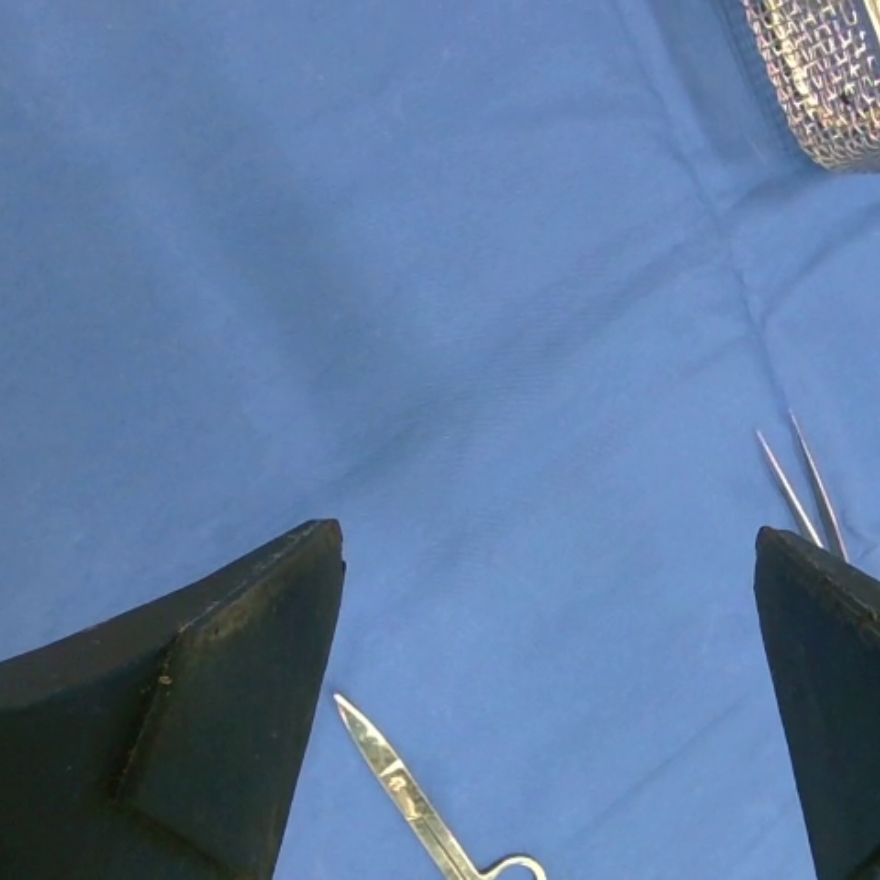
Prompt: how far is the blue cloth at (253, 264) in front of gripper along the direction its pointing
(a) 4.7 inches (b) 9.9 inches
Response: (a) 4.7 inches

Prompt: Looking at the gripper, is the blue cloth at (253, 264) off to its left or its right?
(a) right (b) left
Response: (b) left

